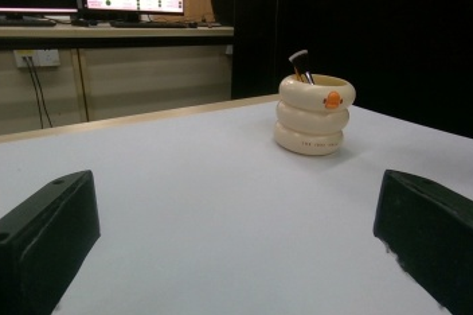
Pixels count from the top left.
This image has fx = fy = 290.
Which side of the image centre has room free of the cup, right or left?
1. right 2. left
-> 2
If the cup must leave the photo by the nearest side, which way does it travel, right or left?
1. left 2. right
-> 2
